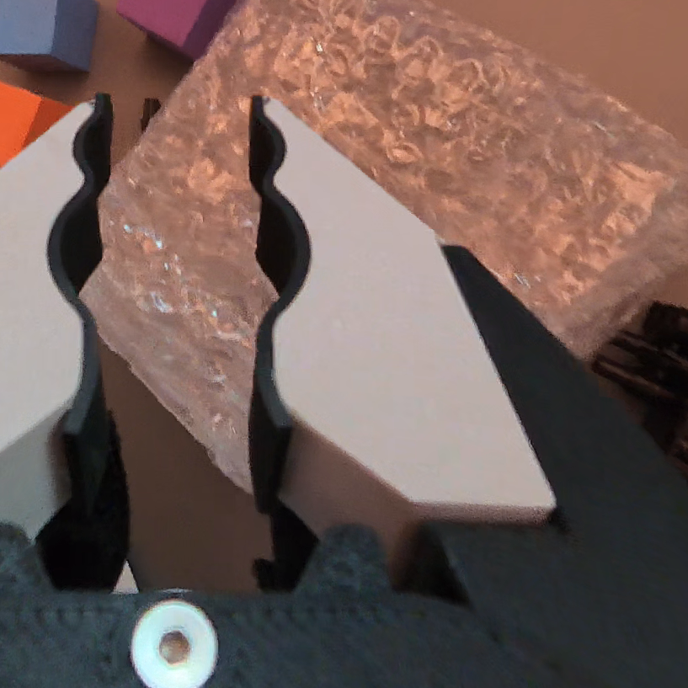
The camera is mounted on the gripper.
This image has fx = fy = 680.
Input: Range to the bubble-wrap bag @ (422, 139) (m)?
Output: 0.173 m
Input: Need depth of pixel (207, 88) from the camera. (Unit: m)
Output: 0.175 m
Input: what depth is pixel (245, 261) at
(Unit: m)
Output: 0.183 m
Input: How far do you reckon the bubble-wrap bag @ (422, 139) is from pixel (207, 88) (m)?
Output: 0.059 m
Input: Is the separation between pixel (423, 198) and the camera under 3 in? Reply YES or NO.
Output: NO
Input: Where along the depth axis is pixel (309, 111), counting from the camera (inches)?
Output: 6.8 in
